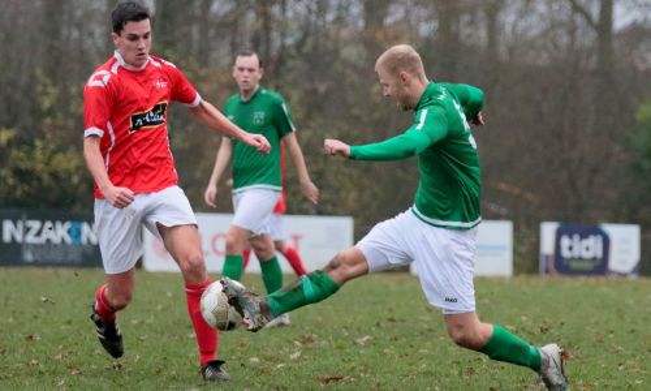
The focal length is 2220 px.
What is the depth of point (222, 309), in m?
11.51
